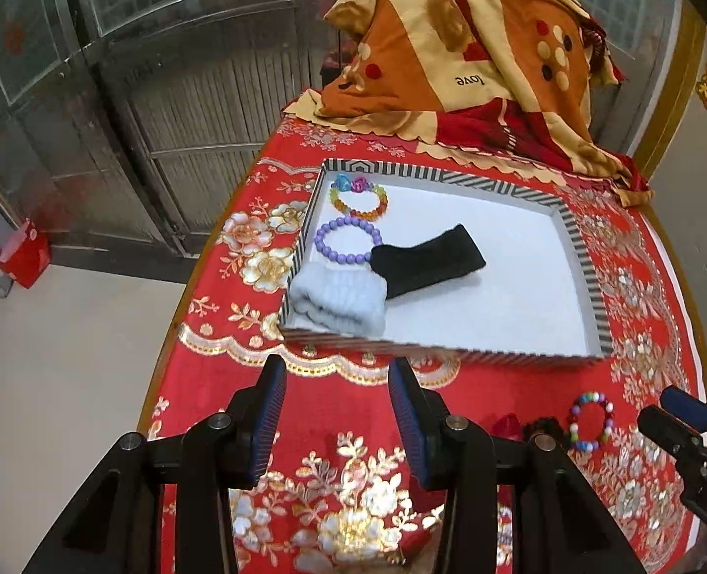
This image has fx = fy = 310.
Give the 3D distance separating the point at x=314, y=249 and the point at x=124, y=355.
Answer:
Estimated: 127.7 cm.
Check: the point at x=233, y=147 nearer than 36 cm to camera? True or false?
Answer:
False
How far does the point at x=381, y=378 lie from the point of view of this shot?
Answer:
Around 25.1 cm.
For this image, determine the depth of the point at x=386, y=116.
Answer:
Its depth is about 45.1 cm.
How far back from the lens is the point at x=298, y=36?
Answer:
Roughly 53.4 cm.
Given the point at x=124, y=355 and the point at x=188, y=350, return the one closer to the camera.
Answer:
The point at x=188, y=350, I think.
